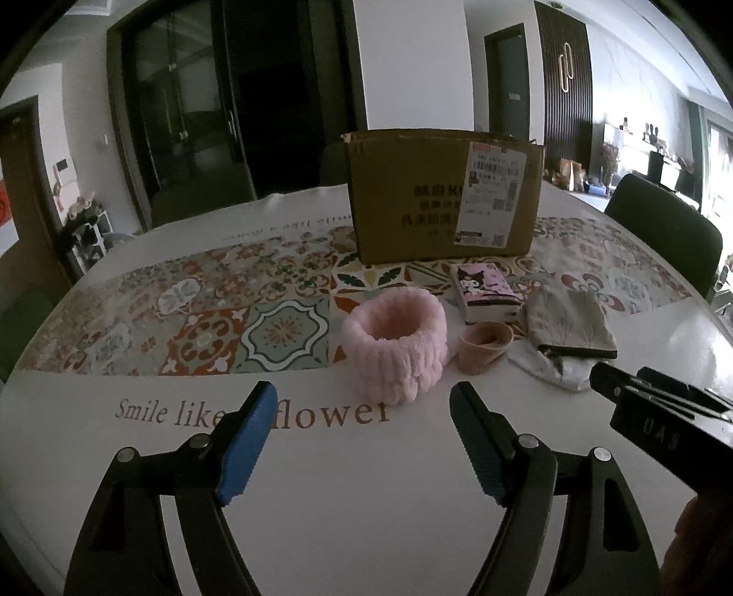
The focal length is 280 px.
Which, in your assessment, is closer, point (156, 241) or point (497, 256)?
point (497, 256)

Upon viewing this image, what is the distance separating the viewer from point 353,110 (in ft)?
3.914

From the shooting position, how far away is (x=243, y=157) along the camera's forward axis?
135.8 centimetres

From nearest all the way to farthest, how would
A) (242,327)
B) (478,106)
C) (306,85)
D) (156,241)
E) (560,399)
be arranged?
(560,399)
(242,327)
(156,241)
(306,85)
(478,106)

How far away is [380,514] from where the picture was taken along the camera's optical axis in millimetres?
134

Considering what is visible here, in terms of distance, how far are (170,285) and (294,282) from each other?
226 millimetres

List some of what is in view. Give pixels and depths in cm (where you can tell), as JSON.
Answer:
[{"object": "patterned mat", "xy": [206, 316], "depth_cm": 29.6}, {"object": "pink fluffy headband", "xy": [396, 344], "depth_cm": 16.9}, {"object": "pink tissue pack", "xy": [488, 293], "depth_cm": 23.3}, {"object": "small pink band", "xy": [483, 346]}, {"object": "white table", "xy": [366, 527], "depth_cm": 12.8}, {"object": "cardboard box", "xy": [440, 192], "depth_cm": 27.9}]

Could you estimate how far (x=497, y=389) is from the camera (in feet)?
0.625

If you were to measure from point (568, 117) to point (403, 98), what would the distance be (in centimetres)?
194.7

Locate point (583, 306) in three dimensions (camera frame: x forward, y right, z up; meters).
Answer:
(0.219, 0.221, 0.005)

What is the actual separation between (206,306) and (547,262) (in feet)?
1.468

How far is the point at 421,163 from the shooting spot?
0.846 feet

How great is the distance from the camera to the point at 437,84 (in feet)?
3.540

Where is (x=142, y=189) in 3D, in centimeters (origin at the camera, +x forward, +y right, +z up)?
(130.4, -146.4, 81.0)

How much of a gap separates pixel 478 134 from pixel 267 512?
1.665 feet

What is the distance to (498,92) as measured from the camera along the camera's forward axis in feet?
7.839

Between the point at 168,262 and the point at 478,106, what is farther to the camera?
the point at 478,106

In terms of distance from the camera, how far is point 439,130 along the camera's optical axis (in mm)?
350
